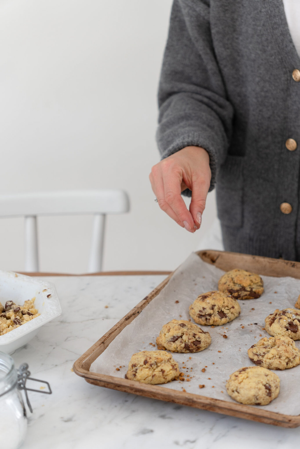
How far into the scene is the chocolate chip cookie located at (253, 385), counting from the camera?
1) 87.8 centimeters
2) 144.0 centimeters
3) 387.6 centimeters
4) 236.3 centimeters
1) 87.8 centimeters
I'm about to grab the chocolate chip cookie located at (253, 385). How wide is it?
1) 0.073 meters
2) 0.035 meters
1) 0.073 meters
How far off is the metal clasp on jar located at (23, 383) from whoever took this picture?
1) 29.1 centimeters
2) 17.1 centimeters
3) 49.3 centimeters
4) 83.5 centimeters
4) 83.5 centimeters
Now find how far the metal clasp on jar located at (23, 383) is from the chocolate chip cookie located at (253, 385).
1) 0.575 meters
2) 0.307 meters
2) 0.307 meters
